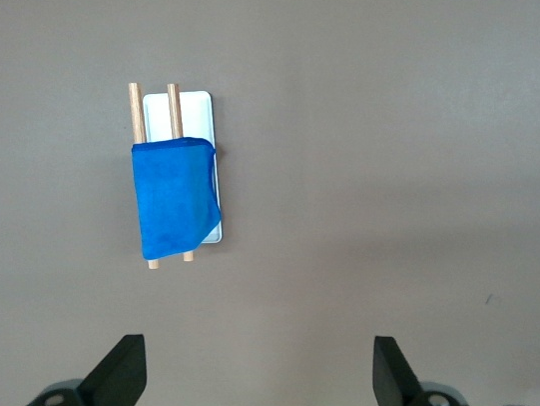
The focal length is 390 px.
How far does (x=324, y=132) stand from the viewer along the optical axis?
24.28 inches

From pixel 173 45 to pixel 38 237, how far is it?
391mm

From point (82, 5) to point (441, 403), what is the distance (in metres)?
0.707

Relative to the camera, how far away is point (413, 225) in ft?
2.064

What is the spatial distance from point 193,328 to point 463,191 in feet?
1.677

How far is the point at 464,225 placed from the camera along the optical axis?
0.625 m

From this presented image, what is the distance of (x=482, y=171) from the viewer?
61.2cm

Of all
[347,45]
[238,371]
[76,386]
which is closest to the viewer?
[76,386]

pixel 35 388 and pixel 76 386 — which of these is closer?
pixel 76 386

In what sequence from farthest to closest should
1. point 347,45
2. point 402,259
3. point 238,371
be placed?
point 238,371 → point 402,259 → point 347,45

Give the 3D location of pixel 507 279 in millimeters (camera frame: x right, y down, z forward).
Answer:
(402, 129, 634)

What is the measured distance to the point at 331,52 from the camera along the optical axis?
0.600 metres

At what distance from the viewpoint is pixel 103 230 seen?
657 millimetres

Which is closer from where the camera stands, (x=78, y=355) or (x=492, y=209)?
(x=492, y=209)

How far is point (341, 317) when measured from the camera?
2.155 ft

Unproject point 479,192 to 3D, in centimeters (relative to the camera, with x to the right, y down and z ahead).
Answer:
(34.2, -1.7, 61.7)

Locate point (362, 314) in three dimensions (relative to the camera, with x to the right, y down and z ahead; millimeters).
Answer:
(160, 191, 654)

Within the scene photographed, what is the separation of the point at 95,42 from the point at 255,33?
0.250 metres

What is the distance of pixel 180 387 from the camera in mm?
689

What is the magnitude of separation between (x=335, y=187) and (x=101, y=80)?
0.410 metres

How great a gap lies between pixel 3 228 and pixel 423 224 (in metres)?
0.705

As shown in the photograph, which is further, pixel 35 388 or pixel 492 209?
pixel 35 388

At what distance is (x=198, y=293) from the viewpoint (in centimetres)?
66.4
